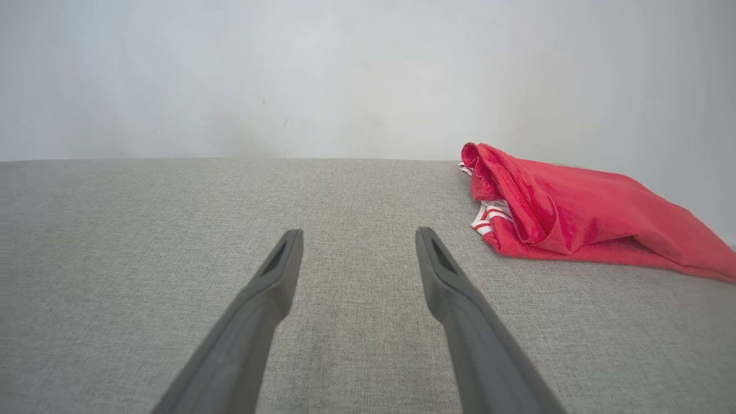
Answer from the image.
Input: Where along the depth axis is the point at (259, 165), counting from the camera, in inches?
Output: 14 in
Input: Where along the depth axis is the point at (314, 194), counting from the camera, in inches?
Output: 11 in
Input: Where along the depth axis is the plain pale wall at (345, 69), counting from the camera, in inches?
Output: 19 in
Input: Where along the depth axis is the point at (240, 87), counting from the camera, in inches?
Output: 20 in
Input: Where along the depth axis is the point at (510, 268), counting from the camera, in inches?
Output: 8 in
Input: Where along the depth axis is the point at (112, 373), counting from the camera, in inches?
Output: 6 in
